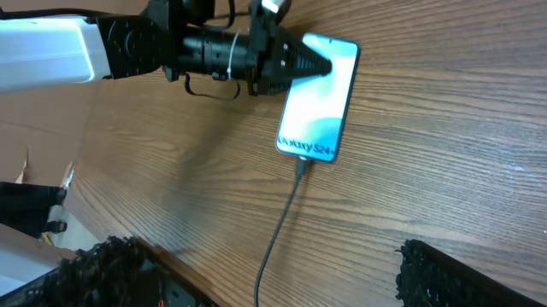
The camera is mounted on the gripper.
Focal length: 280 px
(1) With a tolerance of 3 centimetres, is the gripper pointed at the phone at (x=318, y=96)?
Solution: no
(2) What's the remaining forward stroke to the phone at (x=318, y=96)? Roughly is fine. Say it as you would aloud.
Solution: twenty-eight centimetres
